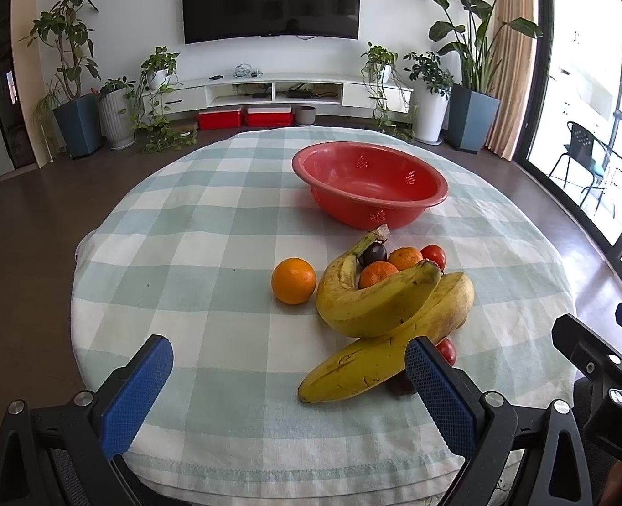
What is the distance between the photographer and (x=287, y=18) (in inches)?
61.29

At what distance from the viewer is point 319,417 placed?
169mm

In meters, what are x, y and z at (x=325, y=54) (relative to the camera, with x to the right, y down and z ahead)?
(0.148, -1.556, 1.816)

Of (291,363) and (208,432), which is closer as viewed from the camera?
(208,432)

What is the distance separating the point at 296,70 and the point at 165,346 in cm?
234.2

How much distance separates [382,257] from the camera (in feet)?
0.877

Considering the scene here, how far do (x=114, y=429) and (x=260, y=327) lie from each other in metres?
0.173

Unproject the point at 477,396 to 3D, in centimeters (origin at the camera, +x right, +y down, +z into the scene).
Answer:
(5.1, 4.2, 6.6)

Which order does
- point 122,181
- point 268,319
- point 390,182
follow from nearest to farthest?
point 268,319, point 390,182, point 122,181

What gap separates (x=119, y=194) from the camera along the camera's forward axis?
4.274 feet

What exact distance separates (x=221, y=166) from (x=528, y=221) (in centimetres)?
54.6

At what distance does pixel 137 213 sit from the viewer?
0.334 metres

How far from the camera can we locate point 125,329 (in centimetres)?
20.5

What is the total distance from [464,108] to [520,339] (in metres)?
2.203

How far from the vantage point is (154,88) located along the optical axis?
1.601 meters

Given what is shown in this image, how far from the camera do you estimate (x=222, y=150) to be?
1.643 feet

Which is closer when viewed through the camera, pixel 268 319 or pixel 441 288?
pixel 441 288

